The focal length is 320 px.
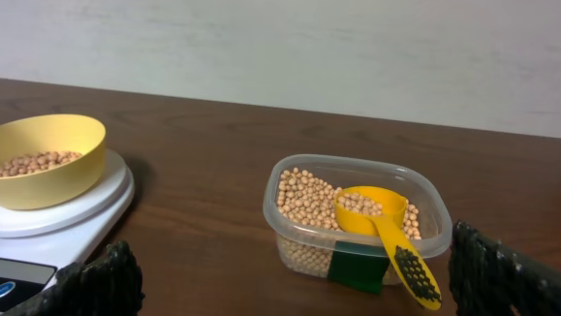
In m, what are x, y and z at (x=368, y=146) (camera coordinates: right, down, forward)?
(0.146, -0.018, 0.518)

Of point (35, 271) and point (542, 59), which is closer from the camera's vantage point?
point (35, 271)

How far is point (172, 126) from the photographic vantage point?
523 millimetres

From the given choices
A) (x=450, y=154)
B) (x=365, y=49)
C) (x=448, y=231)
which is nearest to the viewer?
(x=448, y=231)

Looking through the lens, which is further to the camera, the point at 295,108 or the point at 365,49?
the point at 295,108

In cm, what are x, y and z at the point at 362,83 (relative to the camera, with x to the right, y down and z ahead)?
(15.5, -14.0, 58.8)

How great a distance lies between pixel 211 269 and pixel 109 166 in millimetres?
167

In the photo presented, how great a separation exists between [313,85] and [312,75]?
21 mm

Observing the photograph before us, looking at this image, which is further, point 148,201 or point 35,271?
point 148,201

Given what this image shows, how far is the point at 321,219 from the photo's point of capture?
292mm

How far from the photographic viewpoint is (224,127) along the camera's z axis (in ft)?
1.752

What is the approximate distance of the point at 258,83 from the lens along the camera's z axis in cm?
60.5

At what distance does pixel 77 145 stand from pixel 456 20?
0.592m

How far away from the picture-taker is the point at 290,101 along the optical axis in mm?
617

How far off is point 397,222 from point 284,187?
0.353 feet

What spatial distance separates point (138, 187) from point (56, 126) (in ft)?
0.357

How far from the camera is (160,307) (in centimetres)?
25.9

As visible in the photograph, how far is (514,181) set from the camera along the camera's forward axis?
0.462 m

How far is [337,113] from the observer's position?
622 mm

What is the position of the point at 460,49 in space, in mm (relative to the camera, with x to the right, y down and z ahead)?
(317, -190, 542)

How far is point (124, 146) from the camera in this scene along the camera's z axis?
459mm

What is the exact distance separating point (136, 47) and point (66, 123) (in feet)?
0.980

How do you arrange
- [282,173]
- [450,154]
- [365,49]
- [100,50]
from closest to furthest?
[282,173]
[450,154]
[365,49]
[100,50]
